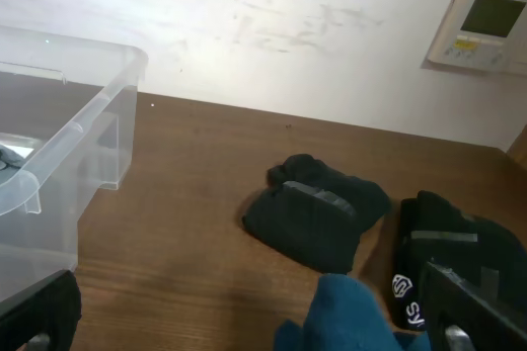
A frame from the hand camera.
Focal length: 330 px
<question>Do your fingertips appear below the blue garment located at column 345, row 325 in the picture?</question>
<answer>No</answer>
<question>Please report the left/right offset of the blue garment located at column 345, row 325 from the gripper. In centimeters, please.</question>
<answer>Right 5.2 cm</answer>
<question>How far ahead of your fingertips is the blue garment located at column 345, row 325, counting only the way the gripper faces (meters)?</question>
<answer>0.039 m</answer>
